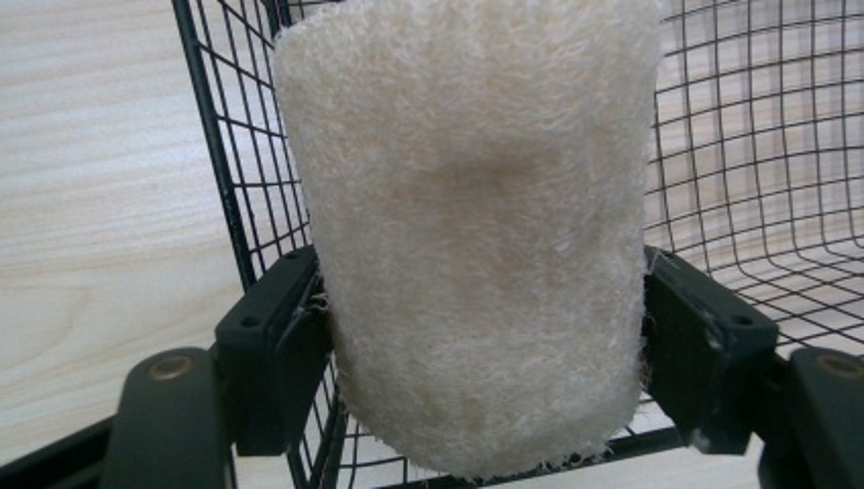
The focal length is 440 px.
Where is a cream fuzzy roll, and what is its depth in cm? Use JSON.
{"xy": [465, 104], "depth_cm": 4.6}
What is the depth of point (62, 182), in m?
0.16
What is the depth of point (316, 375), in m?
0.09
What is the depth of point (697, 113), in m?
0.18
